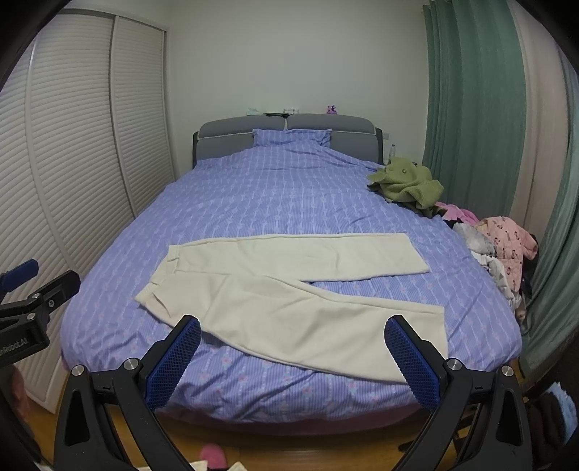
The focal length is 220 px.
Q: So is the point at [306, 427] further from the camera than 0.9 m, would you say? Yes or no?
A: No.
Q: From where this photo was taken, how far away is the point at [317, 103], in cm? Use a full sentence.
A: Along the camera's viewing axis, the point at [317, 103] is 195.3 cm out.
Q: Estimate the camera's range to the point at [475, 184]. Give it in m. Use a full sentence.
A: The point at [475, 184] lies at roughly 1.364 m from the camera.
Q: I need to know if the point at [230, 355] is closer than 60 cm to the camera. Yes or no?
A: Yes.
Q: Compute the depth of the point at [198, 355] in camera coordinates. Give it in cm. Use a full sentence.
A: Seen from the camera, the point at [198, 355] lies at a depth of 46.5 cm.
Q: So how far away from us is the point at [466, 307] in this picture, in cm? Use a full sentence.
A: From the viewpoint of this photo, the point at [466, 307] is 53.2 cm away.
